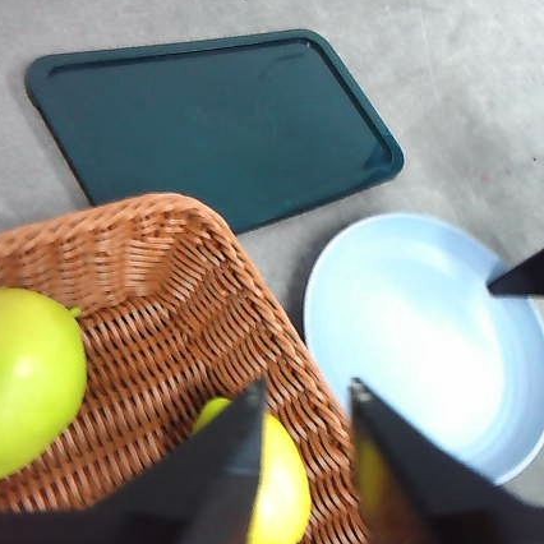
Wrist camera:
Prompt: Which way must the lemon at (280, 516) move to reach the brown wicker basket at (184, 323), left or right?
Response: Left

Prompt: Assuming the lemon stays put, should the brown wicker basket at (184, 323) be carried down or up in the picture to reach it?
Response: Down

Prompt: Toward which side of the frame must the plate at (402, 314) be moved to get to the brown wicker basket at (184, 323)? Say left or right.
Response: Left

Prompt: would the plate at (402, 314) travel farther from the camera or closer to it on its way to the lemon?
Response: Closer

Prompt: is the lemon down or up from the plate at (402, 314) in the frame
Response: Down

